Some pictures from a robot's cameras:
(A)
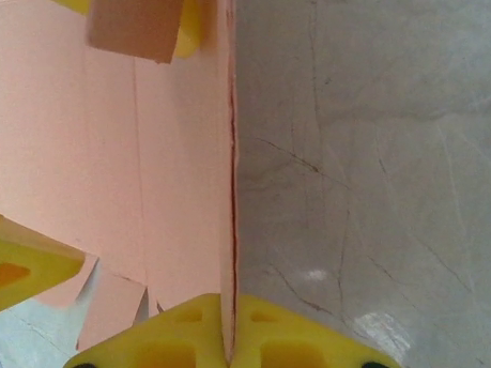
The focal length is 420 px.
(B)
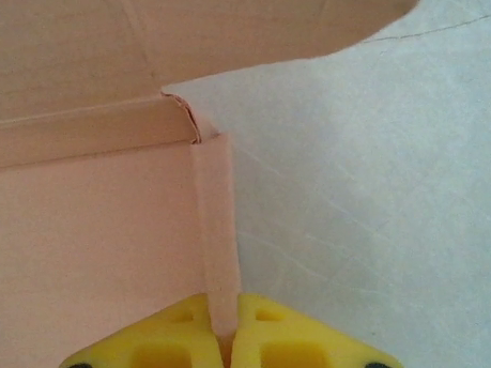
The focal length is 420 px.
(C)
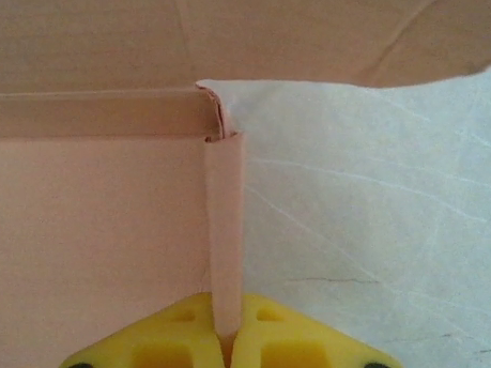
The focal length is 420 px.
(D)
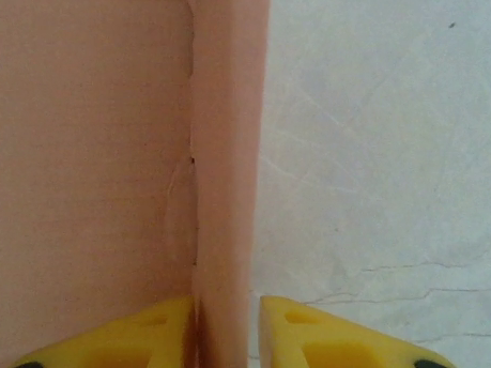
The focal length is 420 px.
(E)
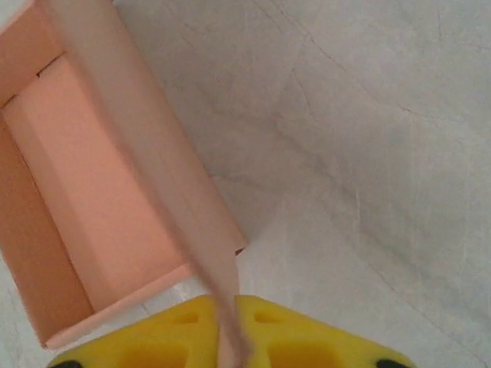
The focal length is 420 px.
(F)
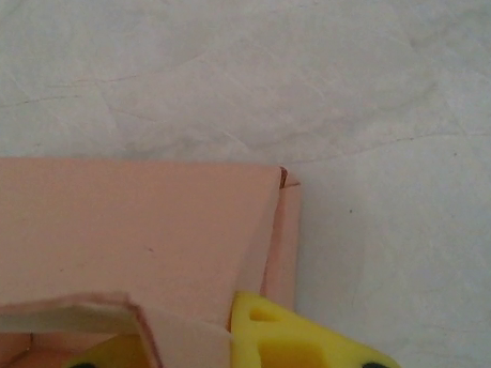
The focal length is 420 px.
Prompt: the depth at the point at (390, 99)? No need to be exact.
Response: 200 mm

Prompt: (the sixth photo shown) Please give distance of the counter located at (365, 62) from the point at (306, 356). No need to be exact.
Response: 161 mm

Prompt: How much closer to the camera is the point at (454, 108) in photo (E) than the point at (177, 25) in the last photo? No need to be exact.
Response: 32 mm

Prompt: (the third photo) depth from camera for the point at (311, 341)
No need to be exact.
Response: 73 mm

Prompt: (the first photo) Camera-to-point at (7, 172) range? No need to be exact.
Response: 253 mm

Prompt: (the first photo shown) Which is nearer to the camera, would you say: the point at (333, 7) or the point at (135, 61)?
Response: the point at (333, 7)

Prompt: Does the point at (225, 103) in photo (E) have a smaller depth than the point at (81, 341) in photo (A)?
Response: yep

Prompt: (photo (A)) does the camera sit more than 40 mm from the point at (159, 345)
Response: yep

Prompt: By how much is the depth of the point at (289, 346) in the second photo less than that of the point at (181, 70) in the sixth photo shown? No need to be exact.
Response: 141 mm

